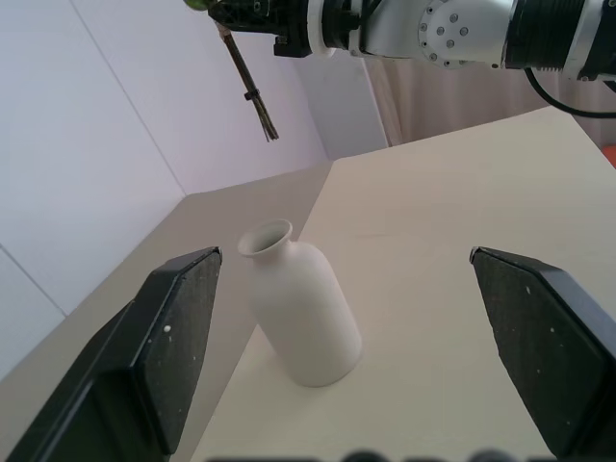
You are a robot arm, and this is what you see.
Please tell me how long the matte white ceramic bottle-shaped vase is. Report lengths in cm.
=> About 16.1cm
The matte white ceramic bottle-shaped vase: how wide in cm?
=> About 8.0cm
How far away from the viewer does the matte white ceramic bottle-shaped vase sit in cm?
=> About 33.1cm
